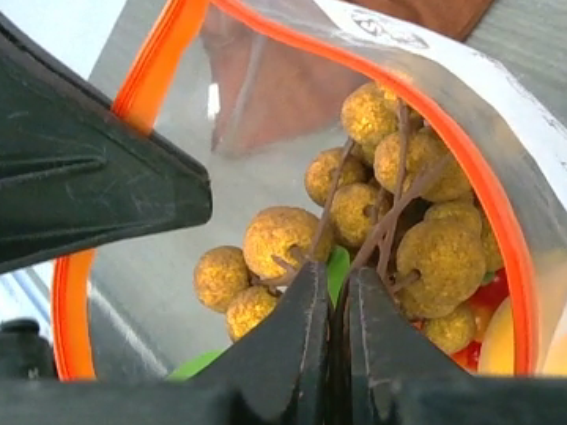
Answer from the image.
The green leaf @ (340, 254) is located 3.3 cm from the end effector's fingertips.
